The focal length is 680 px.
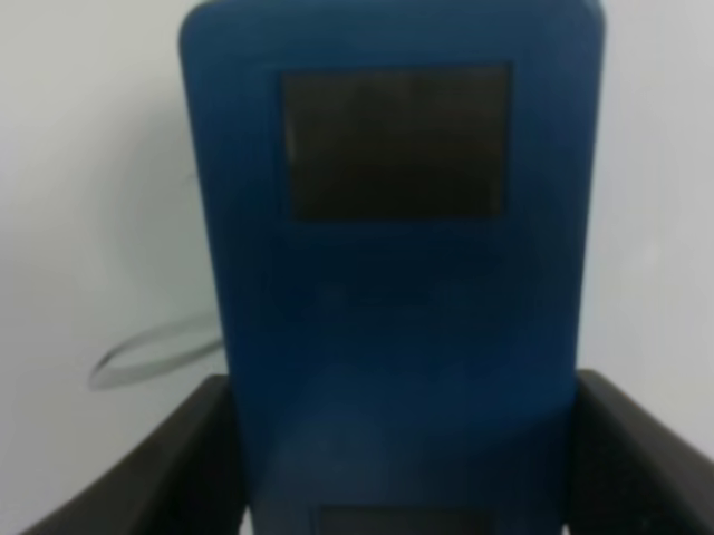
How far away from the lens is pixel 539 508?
10.5 cm

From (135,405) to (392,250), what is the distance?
0.118 m

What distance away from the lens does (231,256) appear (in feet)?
0.310

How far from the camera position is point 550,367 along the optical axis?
9.7cm

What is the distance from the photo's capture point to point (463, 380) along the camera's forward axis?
0.322 feet

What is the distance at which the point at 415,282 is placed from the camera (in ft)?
0.306

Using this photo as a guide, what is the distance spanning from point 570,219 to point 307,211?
3.5 cm

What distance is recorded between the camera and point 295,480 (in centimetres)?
10.7

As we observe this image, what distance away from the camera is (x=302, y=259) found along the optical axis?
9.4 centimetres

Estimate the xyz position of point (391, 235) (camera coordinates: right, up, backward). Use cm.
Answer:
(0.5, 0.4, -9.1)

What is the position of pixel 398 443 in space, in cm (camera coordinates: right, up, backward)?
(0.6, -2.7, -10.2)

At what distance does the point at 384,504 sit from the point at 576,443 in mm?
31

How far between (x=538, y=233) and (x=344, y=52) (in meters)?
0.034

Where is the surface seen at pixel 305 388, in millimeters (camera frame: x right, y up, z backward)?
(-8, -19, -101)

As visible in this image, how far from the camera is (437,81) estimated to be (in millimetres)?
84

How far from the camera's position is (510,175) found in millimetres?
88
